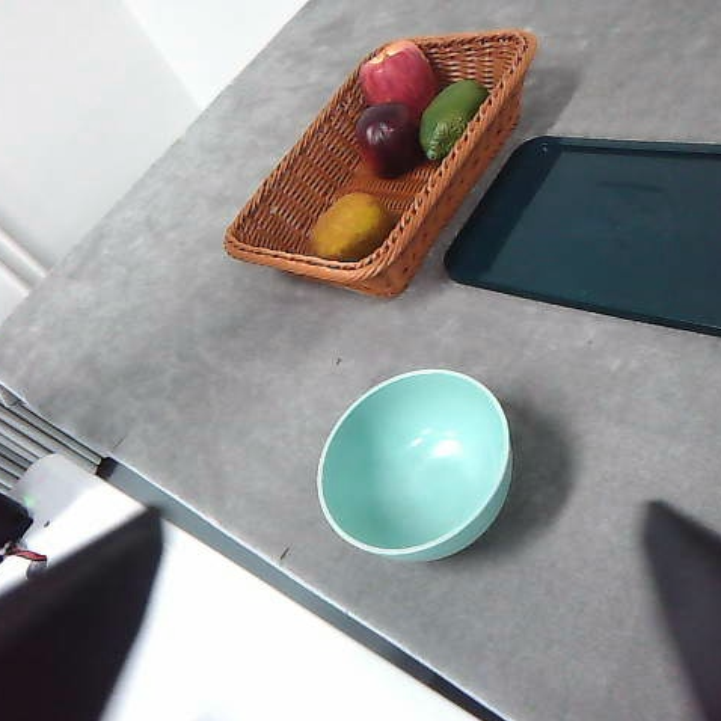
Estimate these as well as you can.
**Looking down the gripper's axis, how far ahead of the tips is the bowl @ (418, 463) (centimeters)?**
About 28.9 centimeters

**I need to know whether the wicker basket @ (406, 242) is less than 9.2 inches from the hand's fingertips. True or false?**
False

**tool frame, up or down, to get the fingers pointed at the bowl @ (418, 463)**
Down

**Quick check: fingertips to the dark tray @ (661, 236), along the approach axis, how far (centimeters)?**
About 37.7 centimeters

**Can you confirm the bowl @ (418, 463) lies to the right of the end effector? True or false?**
True

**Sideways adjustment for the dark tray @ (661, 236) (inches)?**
Right: 7.2 inches

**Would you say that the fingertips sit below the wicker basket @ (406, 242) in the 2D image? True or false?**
True

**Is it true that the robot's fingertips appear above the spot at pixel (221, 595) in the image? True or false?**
True

